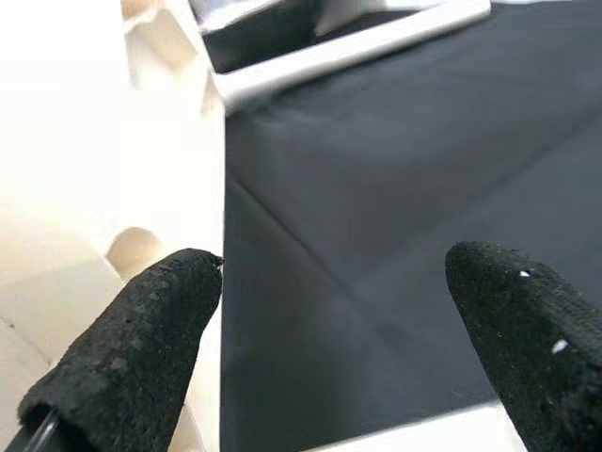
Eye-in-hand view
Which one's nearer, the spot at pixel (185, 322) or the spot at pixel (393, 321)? Should be the spot at pixel (185, 322).
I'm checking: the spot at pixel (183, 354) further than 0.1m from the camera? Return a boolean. False
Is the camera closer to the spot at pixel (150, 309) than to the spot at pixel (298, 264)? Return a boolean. True
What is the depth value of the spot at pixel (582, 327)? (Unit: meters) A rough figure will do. It's 0.06m away.
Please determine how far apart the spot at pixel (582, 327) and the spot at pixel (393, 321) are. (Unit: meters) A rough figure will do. Approximately 0.14m.
